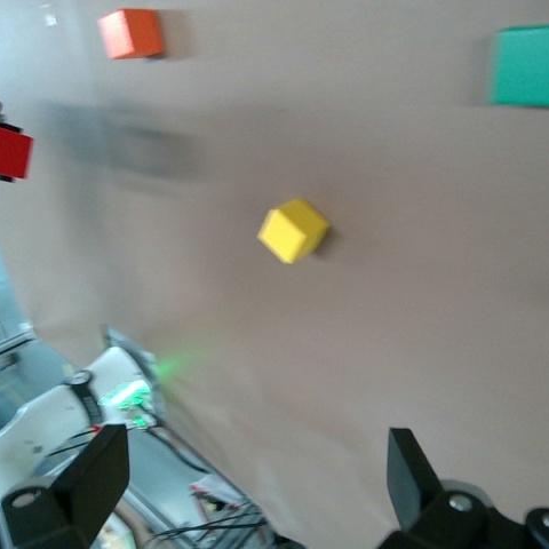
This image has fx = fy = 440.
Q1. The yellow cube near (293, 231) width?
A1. 7.2cm

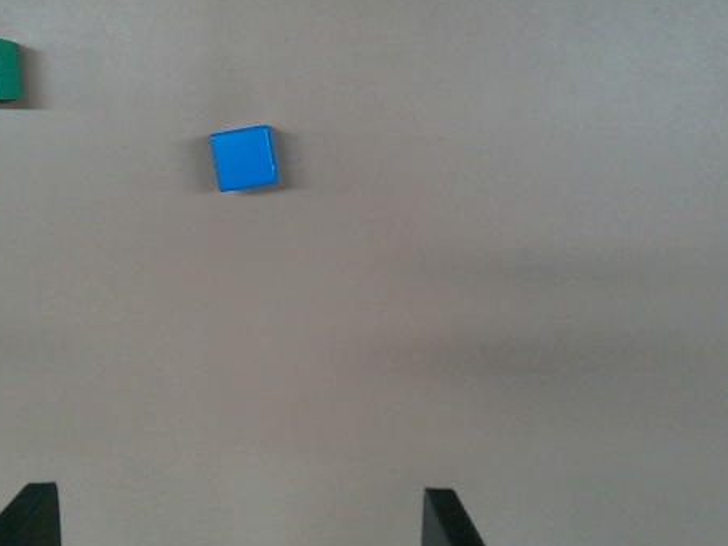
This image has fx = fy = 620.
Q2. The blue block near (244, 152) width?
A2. 4.9cm

